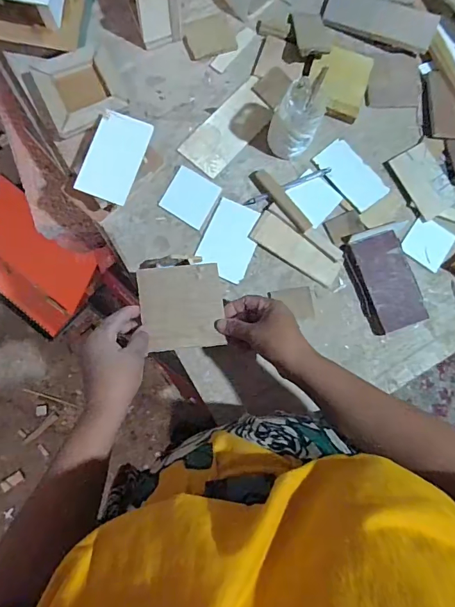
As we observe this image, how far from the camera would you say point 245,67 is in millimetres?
610

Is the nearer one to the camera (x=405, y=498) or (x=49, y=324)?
(x=405, y=498)

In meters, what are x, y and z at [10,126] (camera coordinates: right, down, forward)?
(-0.356, -0.291, 0.660)

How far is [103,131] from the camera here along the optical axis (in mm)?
534

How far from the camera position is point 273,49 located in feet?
2.024

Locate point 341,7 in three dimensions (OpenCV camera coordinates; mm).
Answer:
(182, -473, 643)

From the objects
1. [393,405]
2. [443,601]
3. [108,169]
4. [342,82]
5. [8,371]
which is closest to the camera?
[443,601]

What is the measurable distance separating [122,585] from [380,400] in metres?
0.289

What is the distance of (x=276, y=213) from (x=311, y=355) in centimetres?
23.0

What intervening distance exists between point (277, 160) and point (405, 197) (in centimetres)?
20.2

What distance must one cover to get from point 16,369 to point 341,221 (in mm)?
1097

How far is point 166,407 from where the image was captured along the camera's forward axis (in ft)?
4.038

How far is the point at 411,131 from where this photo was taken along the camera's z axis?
0.621 metres

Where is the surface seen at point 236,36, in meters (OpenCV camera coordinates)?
(0.014, -0.406, 0.612)

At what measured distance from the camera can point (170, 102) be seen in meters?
0.601

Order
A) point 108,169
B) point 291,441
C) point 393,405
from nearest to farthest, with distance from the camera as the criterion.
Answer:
1. point 291,441
2. point 393,405
3. point 108,169

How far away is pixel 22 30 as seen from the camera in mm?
558

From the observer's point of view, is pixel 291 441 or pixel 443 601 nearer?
pixel 443 601

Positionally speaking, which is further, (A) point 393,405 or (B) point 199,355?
(B) point 199,355

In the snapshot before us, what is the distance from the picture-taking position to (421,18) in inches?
25.17

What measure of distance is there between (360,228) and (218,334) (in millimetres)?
269

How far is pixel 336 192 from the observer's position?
59.6 centimetres

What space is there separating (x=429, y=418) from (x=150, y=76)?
0.587 m
